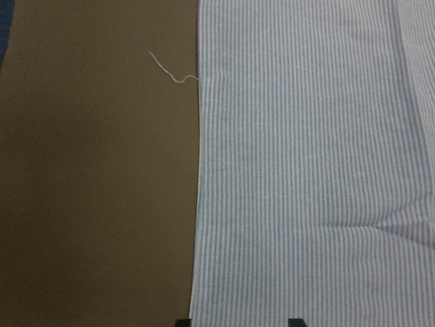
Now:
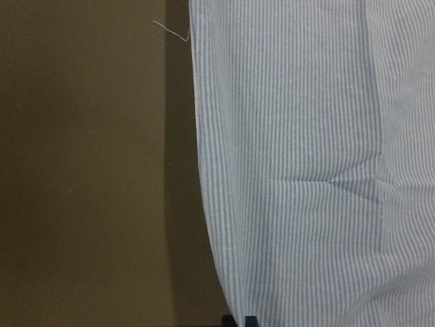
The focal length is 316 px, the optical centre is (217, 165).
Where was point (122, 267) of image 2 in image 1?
out of view
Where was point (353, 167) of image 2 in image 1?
[401, 210]
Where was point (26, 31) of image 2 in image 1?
[48, 80]
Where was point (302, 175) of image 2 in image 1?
[346, 220]
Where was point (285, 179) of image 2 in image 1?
[327, 225]
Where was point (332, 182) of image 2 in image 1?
[379, 227]
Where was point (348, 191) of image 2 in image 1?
[399, 236]
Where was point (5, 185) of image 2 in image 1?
[28, 245]
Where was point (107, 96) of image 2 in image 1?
[132, 143]
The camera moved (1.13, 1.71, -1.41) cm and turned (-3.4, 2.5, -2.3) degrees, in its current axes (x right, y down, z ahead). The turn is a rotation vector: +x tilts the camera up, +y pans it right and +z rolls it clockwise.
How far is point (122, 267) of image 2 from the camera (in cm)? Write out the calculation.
In image 1: out of view, so can't triangulate
Estimated depth: about 18.1 cm
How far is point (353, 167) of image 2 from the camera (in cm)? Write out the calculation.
In image 1: (401, 210)
Lens distortion: small
Without the rotation = (401, 210) rotated by (3.4, -2.5, 2.3) degrees = (380, 197)
Disparity in y = 197 - 167 = 30 px
Pixels from centre = 197 - 165 = 32 px
Depth = (focal length * move down - pixels from centre * move ahead) / disparity = (316 * 1.71 - 32 * (-1.41)) / 30 = (540.36 - (-45.12)) / 30 = 585.48 / 30 = 19.5 cm
